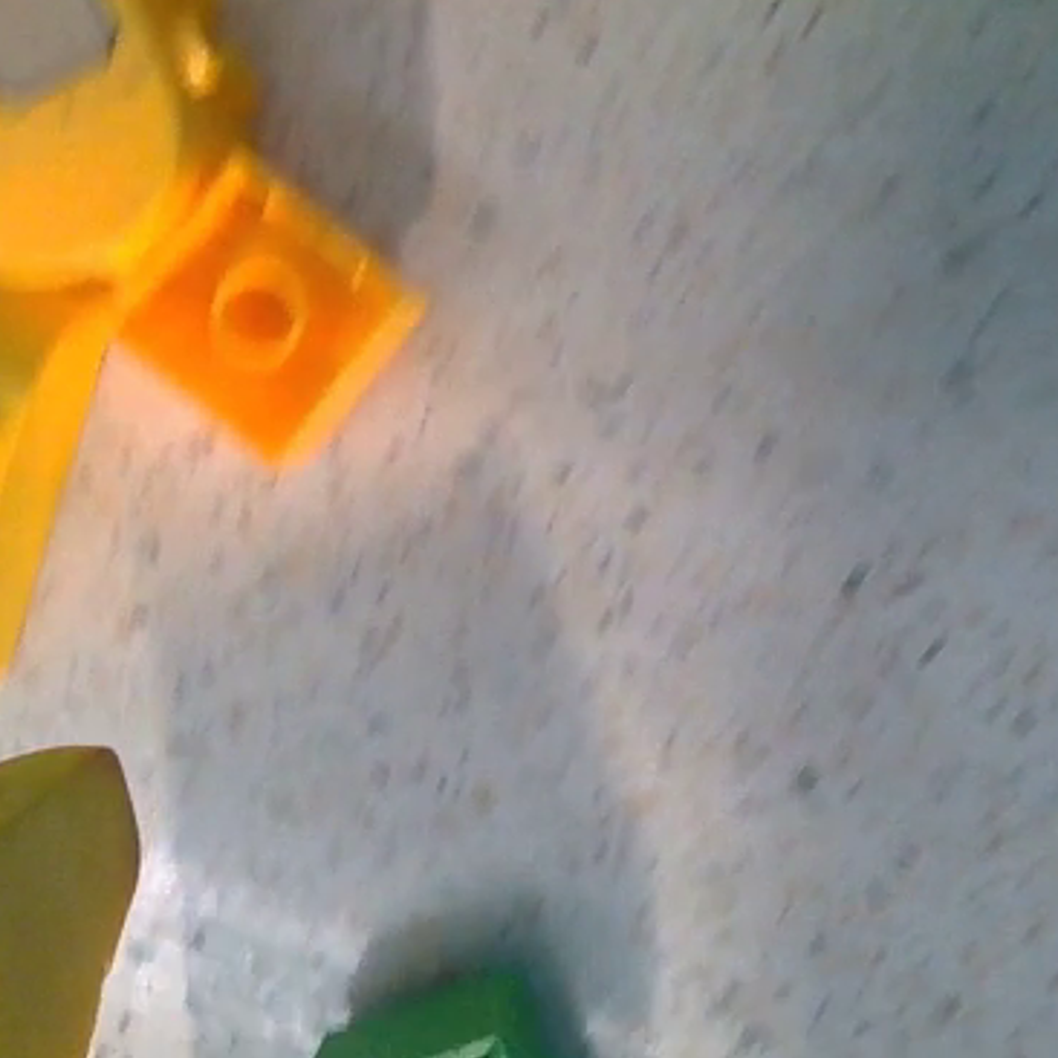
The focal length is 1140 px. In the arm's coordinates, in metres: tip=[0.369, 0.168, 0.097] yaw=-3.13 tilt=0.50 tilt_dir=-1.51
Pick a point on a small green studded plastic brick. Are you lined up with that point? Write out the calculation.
Small green studded plastic brick: at (481, 1021)
Spot straight below the gripper: (620, 624)
Offset right in the picture ≈ -0.021 m
Offset up in the picture ≈ -0.055 m
Picture right, in the arm's axes = (cos(yaw), sin(yaw)) = (cos(-3.13), sin(-3.13)) = (-1.000, -0.012)
Picture up, in the arm's axes = (-sin(yaw), cos(yaw)) = (0.012, -1.000)
Move = offset right × picture right + offset up × picture up = -0.021 × (-1.000, -0.012) + (-0.055) × (0.012, -1.000) = (0.020, 0.055) m
Target = tip + move = (0.369, 0.168) + (0.020, 0.055) = (0.389, 0.223) m
Distance to move = √(0.020² + 0.055²) = 0.059 m
Lined up (within 0.02 m)? 0.059 ≥ 0.02, so no
